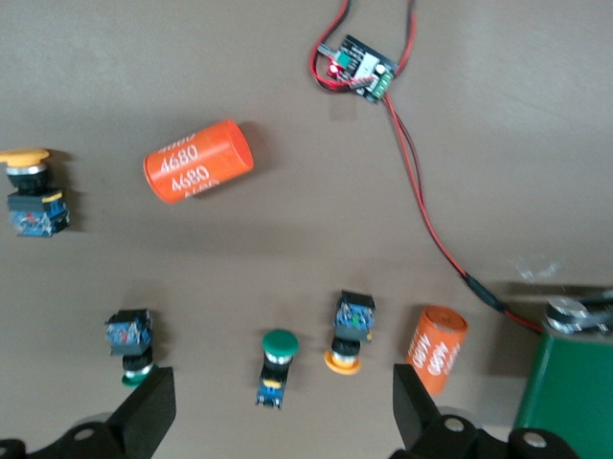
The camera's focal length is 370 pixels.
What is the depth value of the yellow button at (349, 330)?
Maybe 36.6 centimetres.

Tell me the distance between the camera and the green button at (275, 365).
That's 38.3 centimetres.

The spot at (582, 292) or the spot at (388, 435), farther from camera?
The spot at (388, 435), I'd say.

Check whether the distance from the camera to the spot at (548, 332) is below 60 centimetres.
yes

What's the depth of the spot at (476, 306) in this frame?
It's roughly 38.1 centimetres from the lens.

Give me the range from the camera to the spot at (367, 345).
Around 40.6 centimetres.

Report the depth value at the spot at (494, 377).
41.0 centimetres, roughly.

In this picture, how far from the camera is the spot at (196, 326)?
40.6 centimetres.

